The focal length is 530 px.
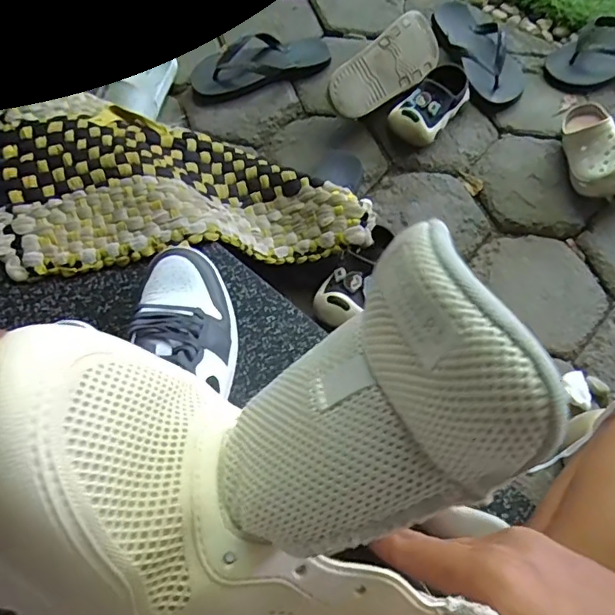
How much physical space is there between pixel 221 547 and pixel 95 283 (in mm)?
507

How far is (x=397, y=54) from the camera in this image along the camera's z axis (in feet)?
3.00

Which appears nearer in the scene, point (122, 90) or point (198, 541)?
point (198, 541)

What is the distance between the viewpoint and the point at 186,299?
54.9 cm

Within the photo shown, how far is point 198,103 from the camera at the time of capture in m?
0.97

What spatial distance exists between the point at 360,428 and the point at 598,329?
0.70 m

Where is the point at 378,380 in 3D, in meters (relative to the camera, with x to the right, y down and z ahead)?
(0.022, 0.023, 0.163)

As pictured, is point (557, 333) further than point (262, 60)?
No

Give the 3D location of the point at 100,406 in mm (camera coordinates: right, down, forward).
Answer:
(-66, 32, 169)

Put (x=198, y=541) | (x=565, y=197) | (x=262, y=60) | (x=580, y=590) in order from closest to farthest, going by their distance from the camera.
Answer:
(x=198, y=541)
(x=580, y=590)
(x=565, y=197)
(x=262, y=60)

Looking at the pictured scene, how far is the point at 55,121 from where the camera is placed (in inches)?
28.63

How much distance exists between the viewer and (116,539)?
158 millimetres

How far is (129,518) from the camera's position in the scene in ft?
0.54

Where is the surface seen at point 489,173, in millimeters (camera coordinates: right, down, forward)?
(301, -221, 872)

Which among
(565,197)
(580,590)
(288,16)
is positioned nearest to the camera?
(580,590)

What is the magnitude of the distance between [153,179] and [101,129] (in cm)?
12.4

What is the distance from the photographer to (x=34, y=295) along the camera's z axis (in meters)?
0.61

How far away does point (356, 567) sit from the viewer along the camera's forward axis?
0.18 meters

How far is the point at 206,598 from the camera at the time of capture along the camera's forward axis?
172mm

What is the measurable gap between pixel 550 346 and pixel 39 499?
73.1 cm

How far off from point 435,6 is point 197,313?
873 mm

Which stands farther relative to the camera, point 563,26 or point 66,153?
point 563,26

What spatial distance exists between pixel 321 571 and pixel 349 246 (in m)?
0.59
